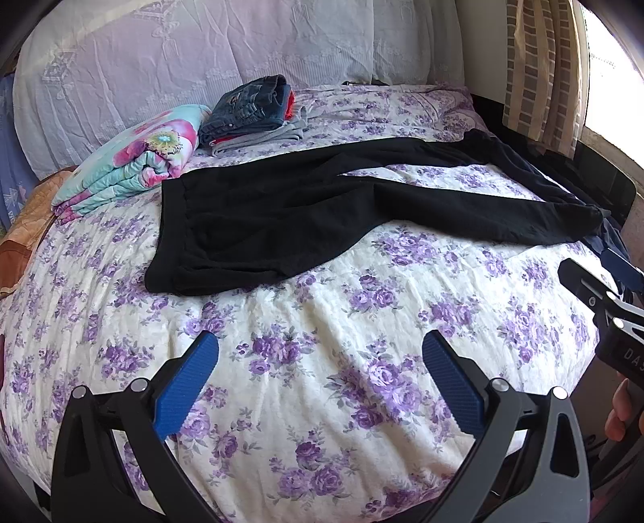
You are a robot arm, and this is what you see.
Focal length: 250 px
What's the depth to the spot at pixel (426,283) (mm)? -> Approximately 227 mm
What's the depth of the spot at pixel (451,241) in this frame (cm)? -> Approximately 27.0 cm
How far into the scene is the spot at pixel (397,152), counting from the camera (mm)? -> Approximately 463 mm
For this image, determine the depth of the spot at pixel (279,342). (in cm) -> Approximately 19.7 cm
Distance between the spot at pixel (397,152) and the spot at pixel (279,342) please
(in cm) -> Approximately 44.5 cm
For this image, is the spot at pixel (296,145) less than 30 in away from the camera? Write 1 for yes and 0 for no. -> 1
